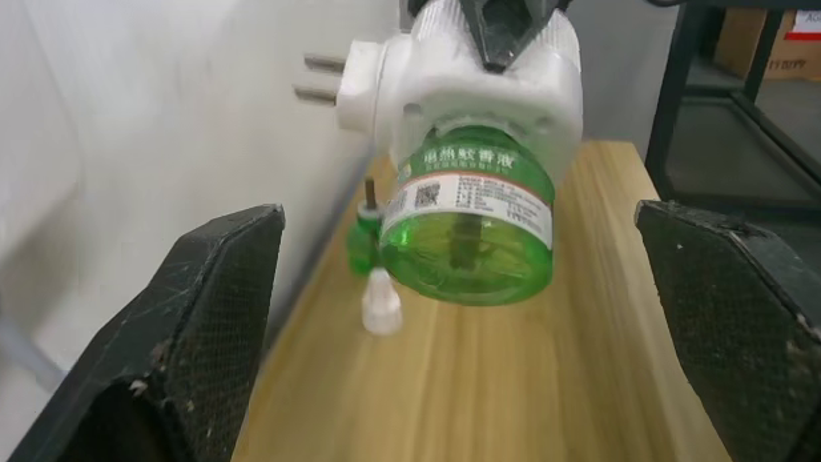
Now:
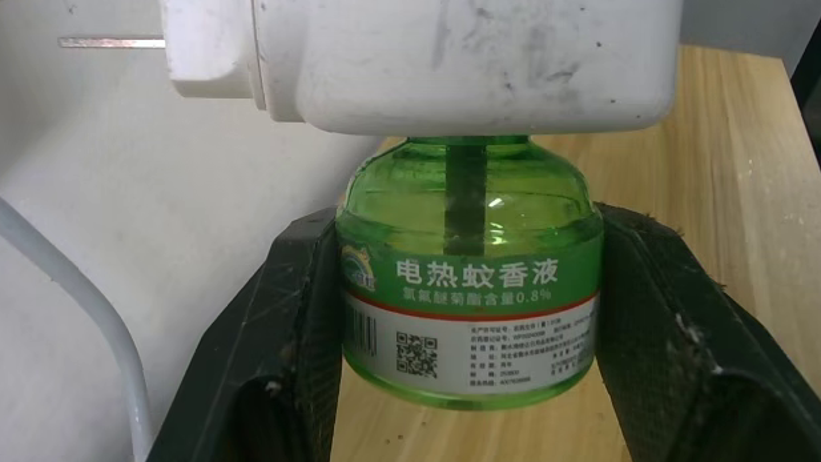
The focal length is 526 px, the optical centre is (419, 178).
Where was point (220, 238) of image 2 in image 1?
hidden
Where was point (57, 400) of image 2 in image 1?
out of view
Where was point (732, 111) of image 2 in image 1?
[604, 192]
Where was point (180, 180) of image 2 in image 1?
hidden
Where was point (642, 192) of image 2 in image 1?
hidden
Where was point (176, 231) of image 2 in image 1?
hidden
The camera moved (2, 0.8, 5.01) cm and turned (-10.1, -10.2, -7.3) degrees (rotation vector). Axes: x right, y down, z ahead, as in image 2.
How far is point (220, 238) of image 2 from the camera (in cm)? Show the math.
In image 1: hidden, so can't triangulate
Estimated depth ≈ 27.7 cm
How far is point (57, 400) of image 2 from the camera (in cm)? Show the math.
In image 1: out of view, so can't triangulate
Estimated depth ≈ 20.3 cm
